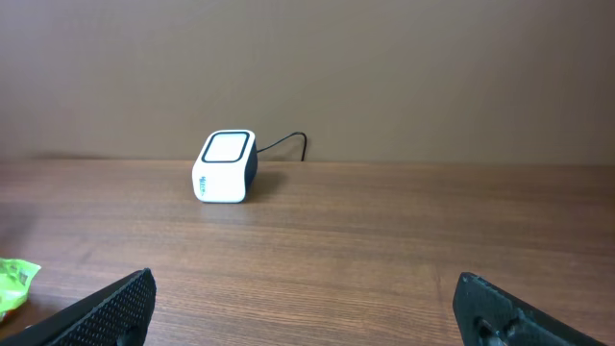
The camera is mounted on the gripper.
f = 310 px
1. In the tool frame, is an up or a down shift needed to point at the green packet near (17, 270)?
down
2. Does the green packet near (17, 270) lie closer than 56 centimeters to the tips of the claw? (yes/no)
yes
